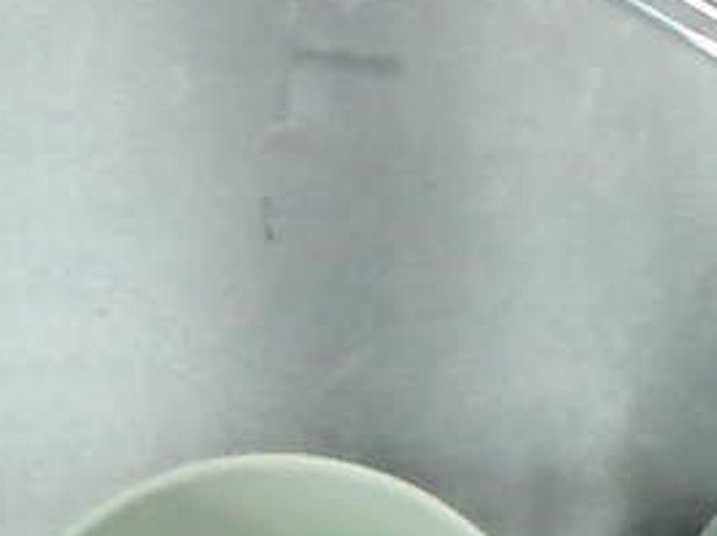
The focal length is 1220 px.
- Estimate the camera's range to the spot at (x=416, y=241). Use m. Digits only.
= 0.44
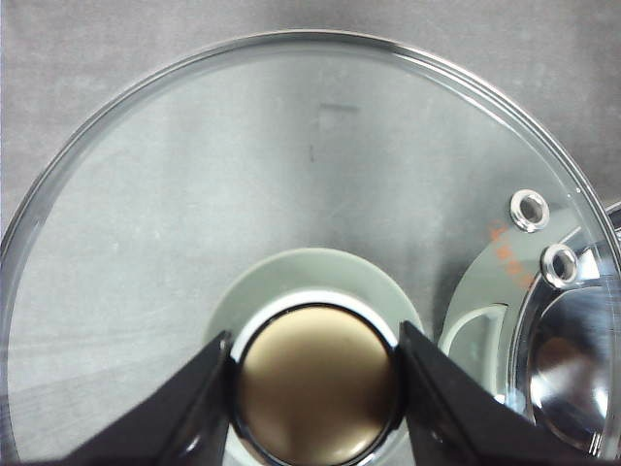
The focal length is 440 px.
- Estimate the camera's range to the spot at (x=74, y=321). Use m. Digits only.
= 0.38
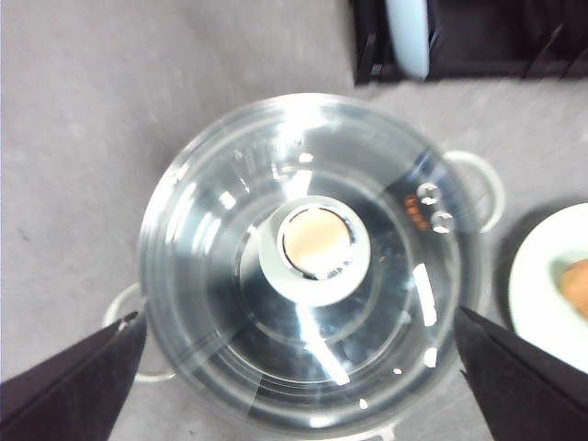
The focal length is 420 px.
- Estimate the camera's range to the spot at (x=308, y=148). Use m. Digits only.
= 0.35
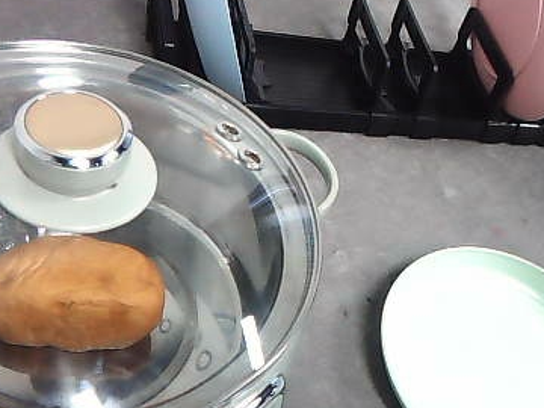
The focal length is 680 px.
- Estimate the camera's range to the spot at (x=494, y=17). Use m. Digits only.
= 0.66
